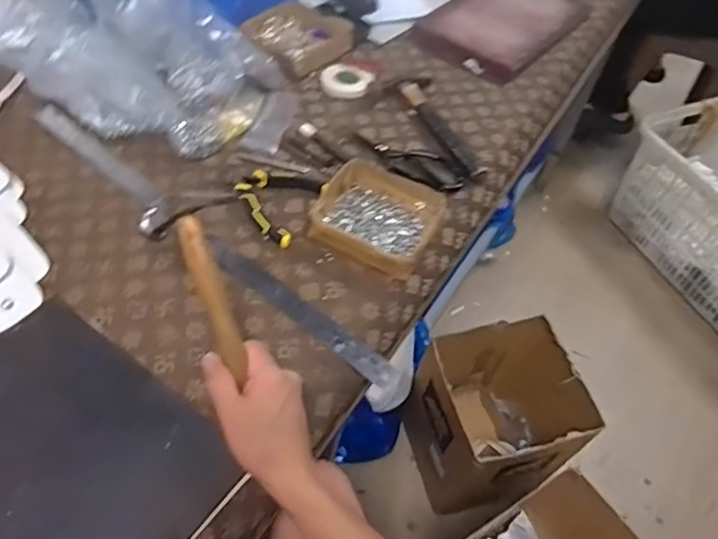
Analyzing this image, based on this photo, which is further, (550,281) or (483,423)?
(550,281)

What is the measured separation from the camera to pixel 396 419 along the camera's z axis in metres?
1.248

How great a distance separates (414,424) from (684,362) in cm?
77.7

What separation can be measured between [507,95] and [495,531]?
844mm

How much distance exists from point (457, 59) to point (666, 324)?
1029 millimetres

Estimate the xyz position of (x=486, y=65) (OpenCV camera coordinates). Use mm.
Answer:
(207, -334, 937)

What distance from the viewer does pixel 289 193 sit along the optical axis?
2.384 ft

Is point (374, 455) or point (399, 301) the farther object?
point (374, 455)

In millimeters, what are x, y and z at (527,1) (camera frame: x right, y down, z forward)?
(301, -482, 1036)

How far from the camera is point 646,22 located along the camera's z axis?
171.2cm

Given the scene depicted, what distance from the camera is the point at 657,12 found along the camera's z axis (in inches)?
66.65

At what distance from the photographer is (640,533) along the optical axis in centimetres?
124.9

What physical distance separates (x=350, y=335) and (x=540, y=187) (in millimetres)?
1443

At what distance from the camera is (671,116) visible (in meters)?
1.590

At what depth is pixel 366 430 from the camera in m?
1.070

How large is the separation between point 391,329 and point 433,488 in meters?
0.643

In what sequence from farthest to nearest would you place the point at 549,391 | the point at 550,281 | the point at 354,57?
the point at 550,281 > the point at 549,391 > the point at 354,57

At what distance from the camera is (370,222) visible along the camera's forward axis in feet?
2.312

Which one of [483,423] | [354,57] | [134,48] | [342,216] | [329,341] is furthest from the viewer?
[483,423]

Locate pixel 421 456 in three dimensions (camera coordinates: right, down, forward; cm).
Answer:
(12.9, 39.0, 118.5)

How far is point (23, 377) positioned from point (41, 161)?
32.4 centimetres

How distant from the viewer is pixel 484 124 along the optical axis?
853 mm

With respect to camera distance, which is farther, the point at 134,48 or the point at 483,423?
the point at 483,423
